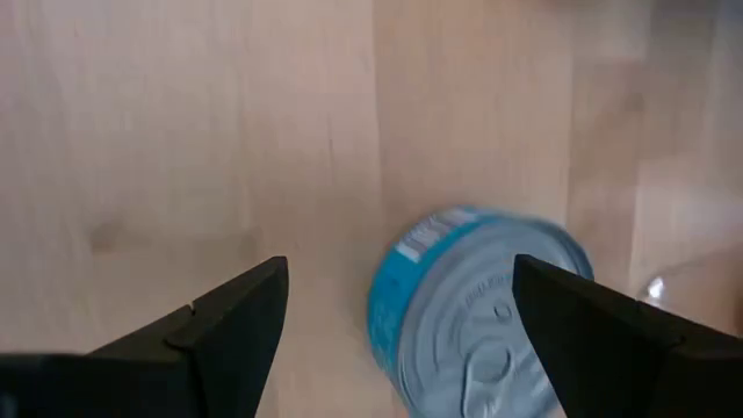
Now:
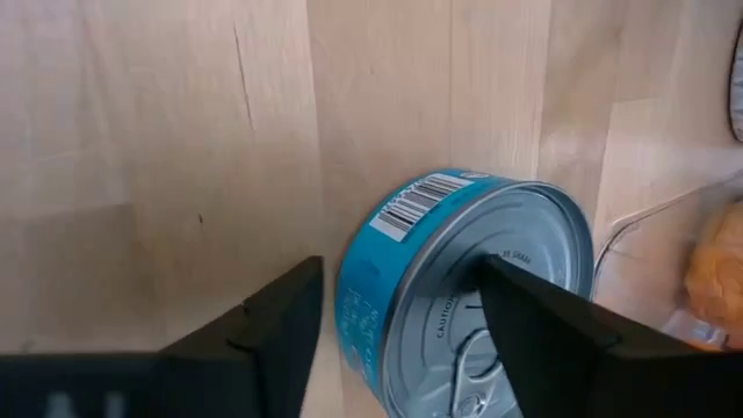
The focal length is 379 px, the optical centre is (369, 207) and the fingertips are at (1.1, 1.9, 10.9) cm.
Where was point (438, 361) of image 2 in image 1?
[449, 364]
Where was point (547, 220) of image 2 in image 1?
[550, 252]
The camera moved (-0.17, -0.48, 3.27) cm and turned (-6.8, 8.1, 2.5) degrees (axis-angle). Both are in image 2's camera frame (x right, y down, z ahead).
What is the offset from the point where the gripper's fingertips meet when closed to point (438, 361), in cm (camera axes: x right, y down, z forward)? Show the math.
In image 1: (449, 364)
Lens distortion: small
With the camera's turn undone = (449, 364) rotated by (6.8, -8.1, -2.5) degrees = (398, 309)
Disparity in y = 309 - 361 = -52 px
Pixels from centre = 309 - 207 = 102 px
Depth = (focal length * move down - pixels from centre * move ahead) / disparity = (379 * (-0.48) - 102 * 3.27) / (-52) = (-181.92 - 333.54) / (-52) = -515.46 / (-52) = 9.9 cm
Right of the camera = (x - centre x) * depth / focal length = (438 - 369) * 9.9 / 379 = 1.8 cm
Down from the camera = (y - centre y) * depth / focal length = (361 - 207) * 9.9 / 379 = 4.0 cm
Offset = (right, down, depth) - fingertips = (1.8, 4.0, 9.9) - (1.1, 1.9, 10.9) = (0.7, 2.1, -1.0) cm
Between the fingers? maybe
